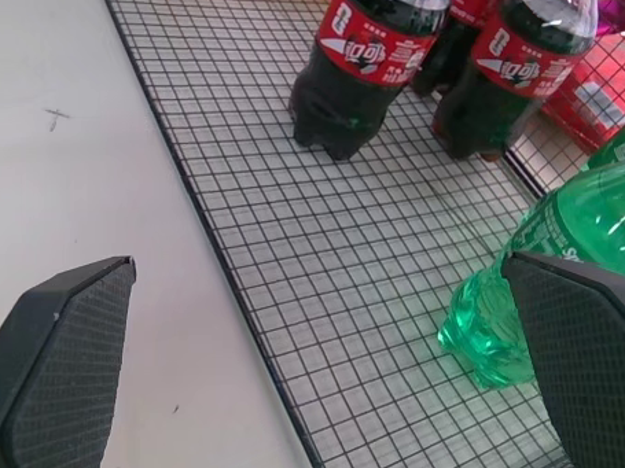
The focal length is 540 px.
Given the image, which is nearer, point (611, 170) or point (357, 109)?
point (611, 170)

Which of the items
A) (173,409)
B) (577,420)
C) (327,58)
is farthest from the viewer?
(327,58)

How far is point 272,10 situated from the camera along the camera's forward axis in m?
0.446

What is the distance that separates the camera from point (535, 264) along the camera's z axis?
3.87 inches

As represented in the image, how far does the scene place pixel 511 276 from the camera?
105 mm

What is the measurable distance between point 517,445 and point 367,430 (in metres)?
0.082

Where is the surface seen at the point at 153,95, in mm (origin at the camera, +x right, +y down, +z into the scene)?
(-98, -85, 328)

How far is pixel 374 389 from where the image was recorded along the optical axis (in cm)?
26.2

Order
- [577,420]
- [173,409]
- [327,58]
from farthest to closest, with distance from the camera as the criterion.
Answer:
[327,58] → [173,409] → [577,420]

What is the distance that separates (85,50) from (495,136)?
0.911 ft

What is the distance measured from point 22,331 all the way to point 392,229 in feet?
0.941

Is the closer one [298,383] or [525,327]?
[525,327]

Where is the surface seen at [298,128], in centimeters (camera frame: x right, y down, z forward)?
(-0.9, -6.7, 34.6)

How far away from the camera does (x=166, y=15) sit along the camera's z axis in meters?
0.386

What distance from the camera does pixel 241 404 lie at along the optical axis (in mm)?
230

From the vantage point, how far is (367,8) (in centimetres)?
28.4

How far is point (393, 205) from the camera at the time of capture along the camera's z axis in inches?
13.94

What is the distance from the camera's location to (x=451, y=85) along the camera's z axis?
428 millimetres

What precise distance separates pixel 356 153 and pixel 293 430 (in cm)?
20.1

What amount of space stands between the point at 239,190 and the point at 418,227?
4.64 inches

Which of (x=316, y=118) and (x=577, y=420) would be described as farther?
(x=316, y=118)

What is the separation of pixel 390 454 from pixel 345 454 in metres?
0.023

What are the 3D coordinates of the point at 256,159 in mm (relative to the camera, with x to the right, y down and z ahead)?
(-35, -45, 329)
